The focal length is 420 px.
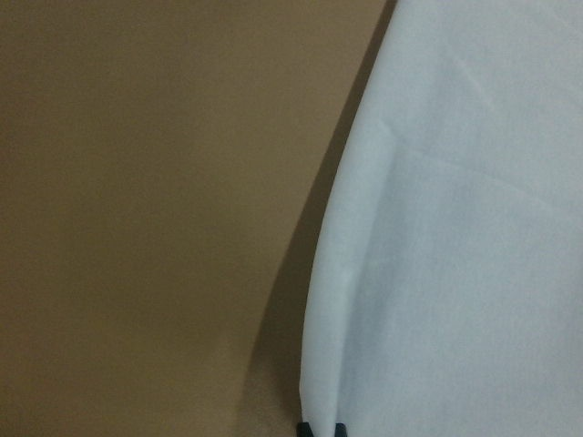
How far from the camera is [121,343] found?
158 mm

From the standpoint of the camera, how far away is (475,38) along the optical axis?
186mm

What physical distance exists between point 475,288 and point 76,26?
0.195m

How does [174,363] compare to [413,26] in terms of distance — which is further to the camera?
[413,26]

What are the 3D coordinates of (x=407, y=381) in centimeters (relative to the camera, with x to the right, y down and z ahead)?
(4.8, 6.7, 17.7)

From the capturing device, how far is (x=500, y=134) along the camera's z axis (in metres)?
0.185

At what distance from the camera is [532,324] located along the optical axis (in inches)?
7.23

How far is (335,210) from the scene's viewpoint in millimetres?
173

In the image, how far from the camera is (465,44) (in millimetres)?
186

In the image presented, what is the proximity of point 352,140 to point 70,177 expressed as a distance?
0.364 ft

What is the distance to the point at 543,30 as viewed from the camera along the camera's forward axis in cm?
19.1

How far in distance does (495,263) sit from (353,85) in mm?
97

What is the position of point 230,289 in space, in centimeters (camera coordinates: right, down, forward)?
(-2.4, 2.7, 16.5)

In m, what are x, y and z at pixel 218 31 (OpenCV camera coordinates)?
(-0.030, -0.077, 0.172)

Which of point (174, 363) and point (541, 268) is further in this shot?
point (541, 268)

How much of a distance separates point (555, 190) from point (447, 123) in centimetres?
5.7

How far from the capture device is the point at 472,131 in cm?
18.4

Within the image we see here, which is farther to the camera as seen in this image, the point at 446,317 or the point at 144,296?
the point at 446,317

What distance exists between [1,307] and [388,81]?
0.572ft

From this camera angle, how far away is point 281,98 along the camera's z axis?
17.3 cm

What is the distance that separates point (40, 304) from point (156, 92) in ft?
0.299
